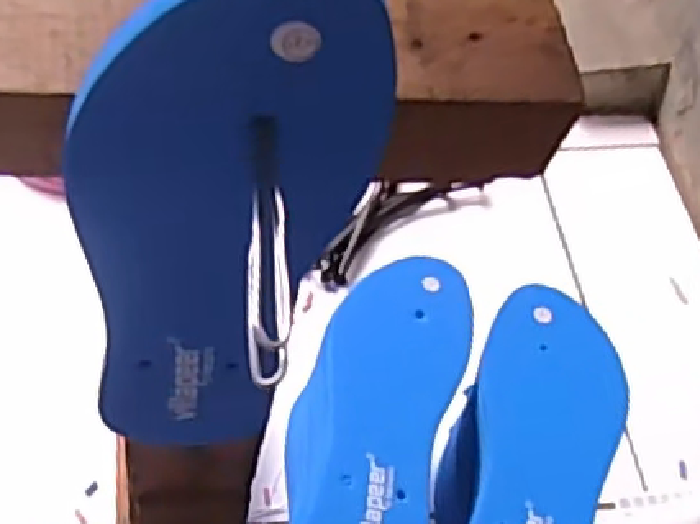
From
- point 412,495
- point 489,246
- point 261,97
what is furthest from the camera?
point 489,246

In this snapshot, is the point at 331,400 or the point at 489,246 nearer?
the point at 331,400

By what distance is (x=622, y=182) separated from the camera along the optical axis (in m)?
1.049

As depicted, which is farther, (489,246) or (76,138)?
(489,246)

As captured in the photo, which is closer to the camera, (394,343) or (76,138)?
(76,138)

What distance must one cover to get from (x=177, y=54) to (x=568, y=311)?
18.54 inches

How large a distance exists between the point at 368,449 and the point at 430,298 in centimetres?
12.2

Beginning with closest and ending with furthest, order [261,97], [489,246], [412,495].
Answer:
[261,97] < [412,495] < [489,246]

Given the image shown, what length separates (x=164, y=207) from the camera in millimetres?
296

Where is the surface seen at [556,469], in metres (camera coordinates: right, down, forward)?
(0.123, 0.126, 0.605)

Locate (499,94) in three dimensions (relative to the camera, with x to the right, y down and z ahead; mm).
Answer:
(44, -51, 297)

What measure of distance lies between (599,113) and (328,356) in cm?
58.9

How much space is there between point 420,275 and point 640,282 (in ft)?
1.238

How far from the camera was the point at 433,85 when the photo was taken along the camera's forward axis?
295 mm

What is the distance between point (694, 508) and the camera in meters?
0.837

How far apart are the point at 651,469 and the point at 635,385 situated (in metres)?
0.084

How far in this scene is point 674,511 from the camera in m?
0.833

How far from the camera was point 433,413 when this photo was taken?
24.64 inches

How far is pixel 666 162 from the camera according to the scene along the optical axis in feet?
3.500

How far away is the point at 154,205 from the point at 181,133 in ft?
0.111

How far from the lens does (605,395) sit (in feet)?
2.084

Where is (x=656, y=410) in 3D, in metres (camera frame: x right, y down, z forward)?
(0.268, 0.131, 0.895)

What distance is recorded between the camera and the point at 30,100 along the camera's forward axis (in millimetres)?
273
